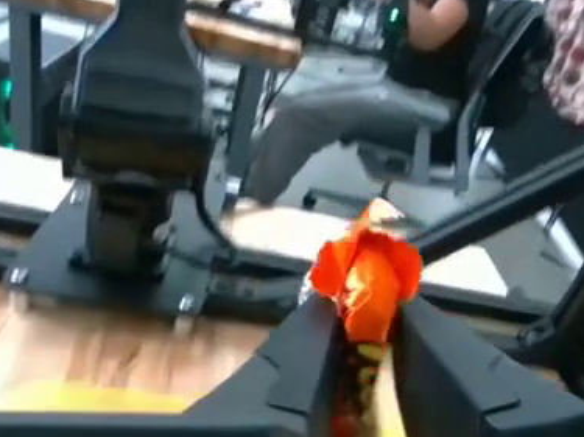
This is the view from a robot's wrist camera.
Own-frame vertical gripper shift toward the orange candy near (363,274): up
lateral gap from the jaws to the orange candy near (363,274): left 0.3 cm
